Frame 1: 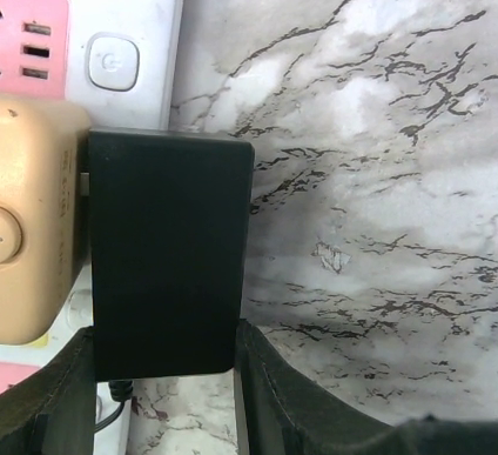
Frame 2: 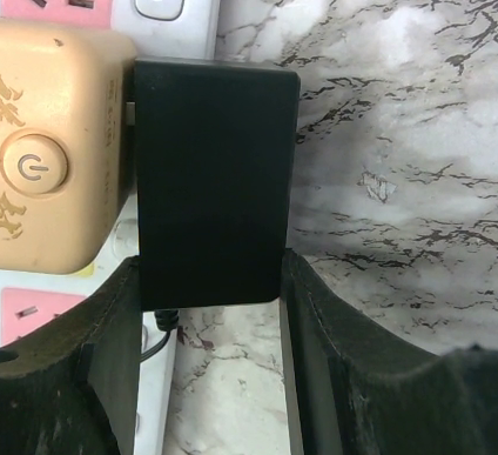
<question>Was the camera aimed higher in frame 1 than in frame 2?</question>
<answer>yes</answer>
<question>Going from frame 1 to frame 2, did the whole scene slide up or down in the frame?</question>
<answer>up</answer>
